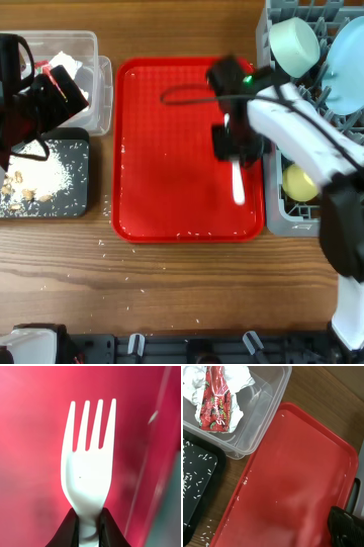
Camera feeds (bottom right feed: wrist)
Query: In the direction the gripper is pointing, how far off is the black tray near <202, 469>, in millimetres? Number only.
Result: 205
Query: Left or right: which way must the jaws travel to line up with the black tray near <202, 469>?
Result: left
